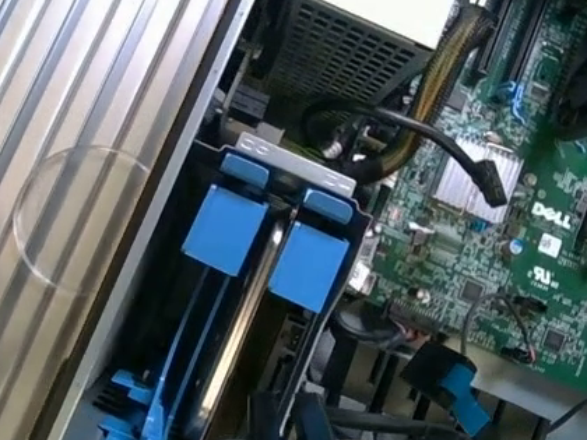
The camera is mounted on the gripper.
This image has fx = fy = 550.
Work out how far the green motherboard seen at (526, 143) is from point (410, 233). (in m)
0.097
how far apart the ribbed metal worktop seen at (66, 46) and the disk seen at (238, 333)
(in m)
0.250
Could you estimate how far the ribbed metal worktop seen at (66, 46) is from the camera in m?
0.345
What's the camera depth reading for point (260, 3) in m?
0.200
